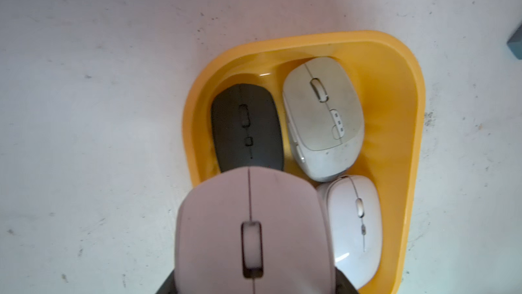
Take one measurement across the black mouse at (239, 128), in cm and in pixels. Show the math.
Physical size: about 5.6 cm
Endpoints: (212, 131), (279, 125)
Size in the image = sqrt((279 - 212)^2 + (131 - 125)^2) = 67 px
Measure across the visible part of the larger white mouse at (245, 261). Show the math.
Physical size: about 5.0 cm
Endpoints: (175, 261), (333, 261)
Size in the image = 333 - 175 = 158 px
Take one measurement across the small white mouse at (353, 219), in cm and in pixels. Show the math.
Physical size: about 9.9 cm
Endpoints: (343, 176), (369, 280)
Size in the image = sqrt((369 - 343)^2 + (280 - 176)^2) = 107 px
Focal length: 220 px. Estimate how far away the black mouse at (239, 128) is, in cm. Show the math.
Depth = focal length * physical size / size in the image = 220 * 5.6 / 67 = 18.4 cm
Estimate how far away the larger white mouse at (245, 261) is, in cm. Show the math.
Depth = focal length * physical size / size in the image = 220 * 5.0 / 158 = 7.0 cm
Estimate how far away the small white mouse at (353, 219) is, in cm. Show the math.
Depth = focal length * physical size / size in the image = 220 * 9.9 / 107 = 20.4 cm
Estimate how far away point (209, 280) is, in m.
0.066
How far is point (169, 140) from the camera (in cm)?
19.6
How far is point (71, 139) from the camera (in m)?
0.185
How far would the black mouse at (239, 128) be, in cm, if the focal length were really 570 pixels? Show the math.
Depth = focal length * physical size / size in the image = 570 * 5.6 / 67 = 47.6 cm
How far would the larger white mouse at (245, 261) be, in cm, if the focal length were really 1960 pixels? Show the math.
Depth = focal length * physical size / size in the image = 1960 * 5.0 / 158 = 62.0 cm
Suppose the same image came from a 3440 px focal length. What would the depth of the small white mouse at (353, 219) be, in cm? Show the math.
Depth = focal length * physical size / size in the image = 3440 * 9.9 / 107 = 318.3 cm
